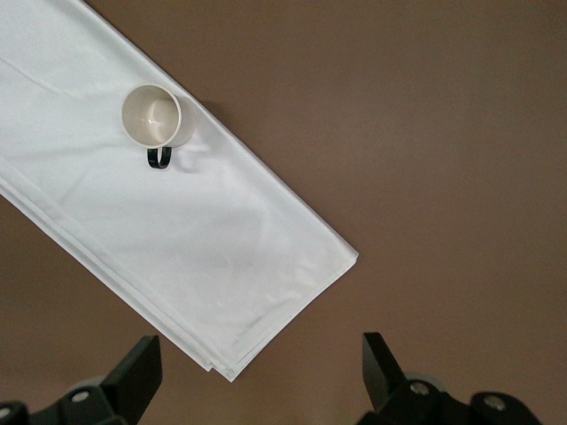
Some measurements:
Relative to the end effector, the cloth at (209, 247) falls on the left.
The cloth has a depth from the camera of 0.575 m.
